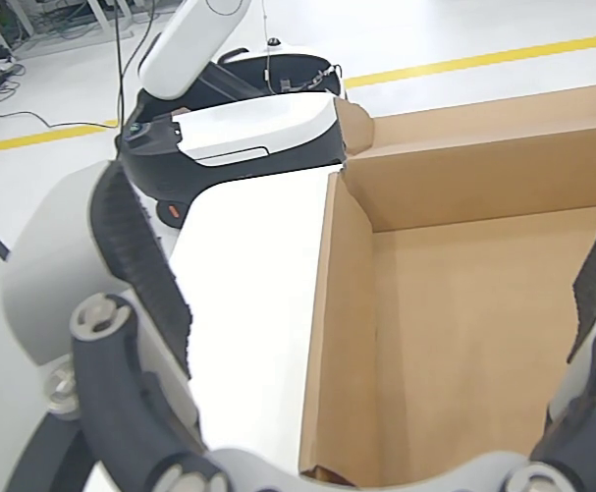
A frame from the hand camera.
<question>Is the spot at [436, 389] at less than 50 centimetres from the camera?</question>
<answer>yes</answer>
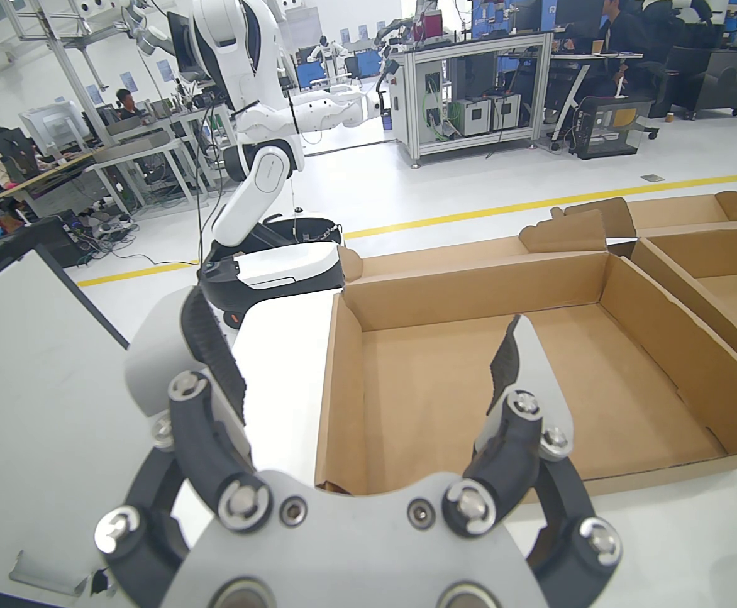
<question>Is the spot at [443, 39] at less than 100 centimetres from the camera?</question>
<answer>no</answer>
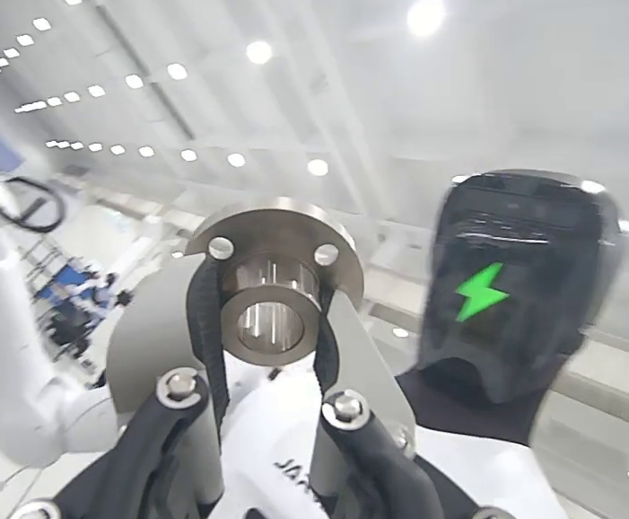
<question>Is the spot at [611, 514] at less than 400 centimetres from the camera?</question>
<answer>no</answer>
